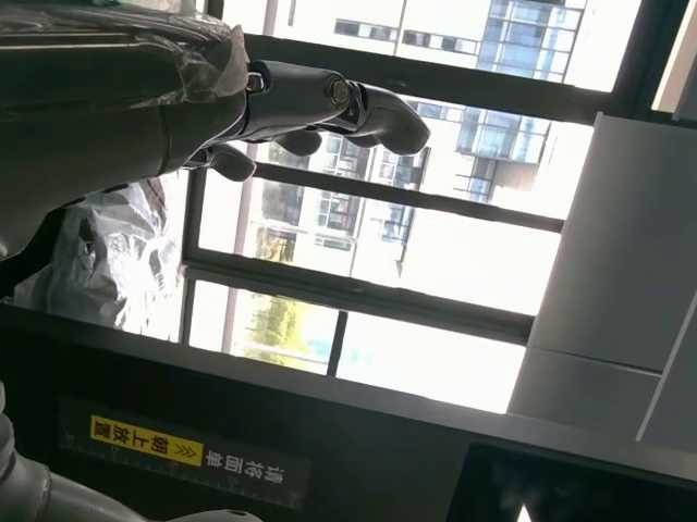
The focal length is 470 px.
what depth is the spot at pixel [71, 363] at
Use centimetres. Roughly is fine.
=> Depth: 32 cm.
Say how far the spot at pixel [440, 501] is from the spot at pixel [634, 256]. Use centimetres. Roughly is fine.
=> approx 202 cm
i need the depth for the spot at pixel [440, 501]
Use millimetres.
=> Looks like 318 mm.
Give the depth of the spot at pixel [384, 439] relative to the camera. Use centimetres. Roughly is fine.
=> I'd estimate 31 cm.
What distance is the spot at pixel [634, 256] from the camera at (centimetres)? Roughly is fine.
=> Roughly 201 cm from the viewpoint.
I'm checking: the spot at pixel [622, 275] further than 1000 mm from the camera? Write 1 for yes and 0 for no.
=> 1
